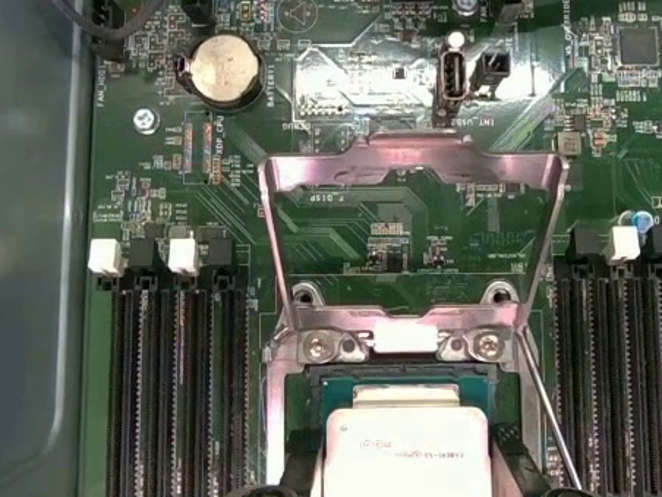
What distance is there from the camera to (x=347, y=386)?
158 mm

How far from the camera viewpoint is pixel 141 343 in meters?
0.167

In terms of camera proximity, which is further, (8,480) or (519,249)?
(519,249)

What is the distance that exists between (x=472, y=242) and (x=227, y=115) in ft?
0.264

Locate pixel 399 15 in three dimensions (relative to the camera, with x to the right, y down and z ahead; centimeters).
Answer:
(2.0, -7.0, 16.9)

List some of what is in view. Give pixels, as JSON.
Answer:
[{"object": "cpu cover", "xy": [413, 159]}]

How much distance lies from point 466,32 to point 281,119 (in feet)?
0.200

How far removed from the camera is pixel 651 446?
15.5 centimetres

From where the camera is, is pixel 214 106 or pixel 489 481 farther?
pixel 214 106

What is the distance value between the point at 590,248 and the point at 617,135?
0.041 metres

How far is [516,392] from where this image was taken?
160 millimetres

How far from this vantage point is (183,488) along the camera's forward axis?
0.543 feet

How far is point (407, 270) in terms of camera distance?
0.166m

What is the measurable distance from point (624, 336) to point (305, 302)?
0.293 ft

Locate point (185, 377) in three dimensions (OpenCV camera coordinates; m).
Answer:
(-0.040, 0.035, 0.166)

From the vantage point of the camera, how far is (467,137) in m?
0.168

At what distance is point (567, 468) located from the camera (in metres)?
0.158
